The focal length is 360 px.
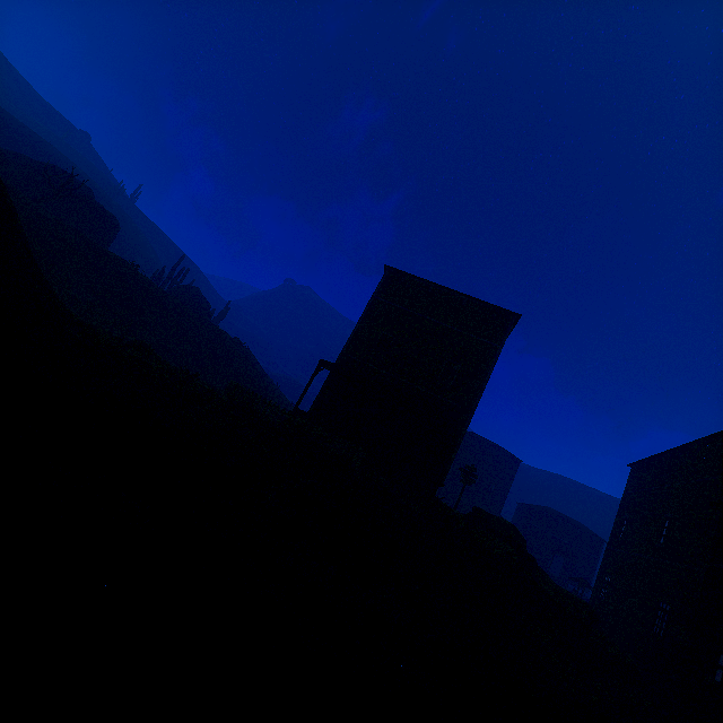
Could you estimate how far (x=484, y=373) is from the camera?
19547 millimetres

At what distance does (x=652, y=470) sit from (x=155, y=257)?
236ft

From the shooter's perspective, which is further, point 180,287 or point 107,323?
point 180,287

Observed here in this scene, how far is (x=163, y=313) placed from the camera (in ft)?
98.9

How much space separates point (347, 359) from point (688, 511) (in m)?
18.0

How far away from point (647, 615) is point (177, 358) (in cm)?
3279

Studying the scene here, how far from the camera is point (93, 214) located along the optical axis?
3338 cm

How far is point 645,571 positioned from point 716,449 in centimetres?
723

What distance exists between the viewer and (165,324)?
29.8 meters

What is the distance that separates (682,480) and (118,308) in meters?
35.3

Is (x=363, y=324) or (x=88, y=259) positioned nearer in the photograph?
(x=363, y=324)

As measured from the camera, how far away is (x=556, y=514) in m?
44.3

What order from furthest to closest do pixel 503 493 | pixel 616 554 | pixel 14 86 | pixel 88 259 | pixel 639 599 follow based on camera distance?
1. pixel 14 86
2. pixel 503 493
3. pixel 88 259
4. pixel 616 554
5. pixel 639 599

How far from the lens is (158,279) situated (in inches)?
1679

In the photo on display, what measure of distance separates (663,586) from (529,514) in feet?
103

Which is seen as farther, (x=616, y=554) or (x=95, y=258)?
(x=95, y=258)

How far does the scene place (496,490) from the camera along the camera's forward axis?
43.5 m

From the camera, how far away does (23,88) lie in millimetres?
72188

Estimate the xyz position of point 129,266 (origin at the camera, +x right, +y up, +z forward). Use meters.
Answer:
(-18.79, 7.73, 29.27)

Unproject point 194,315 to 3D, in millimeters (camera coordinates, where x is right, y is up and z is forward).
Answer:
(-16248, 4461, 35250)

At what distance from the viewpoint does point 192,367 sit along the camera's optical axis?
29594 mm

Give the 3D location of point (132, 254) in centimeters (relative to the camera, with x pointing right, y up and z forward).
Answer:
(-3538, 1651, 5591)

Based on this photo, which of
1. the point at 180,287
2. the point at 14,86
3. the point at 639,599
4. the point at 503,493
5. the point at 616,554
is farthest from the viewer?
the point at 14,86
